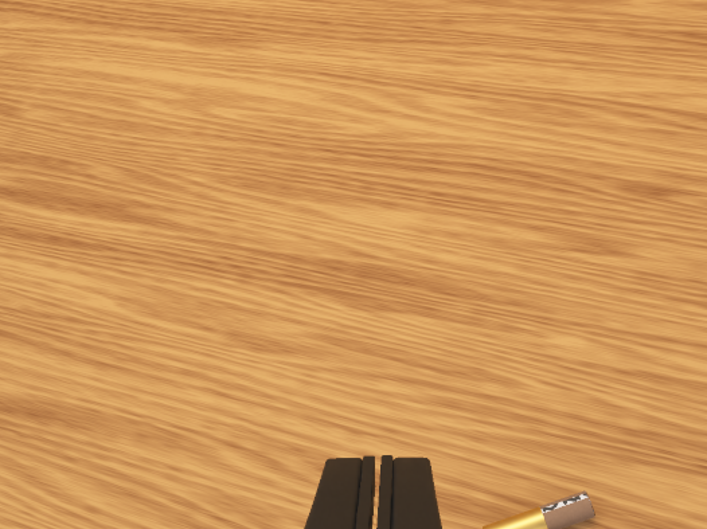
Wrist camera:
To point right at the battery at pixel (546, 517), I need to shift 6 cm to the right and 10 cm down.
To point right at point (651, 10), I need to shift 14 cm to the right and 11 cm up.
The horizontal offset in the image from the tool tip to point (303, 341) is 4 cm to the left.
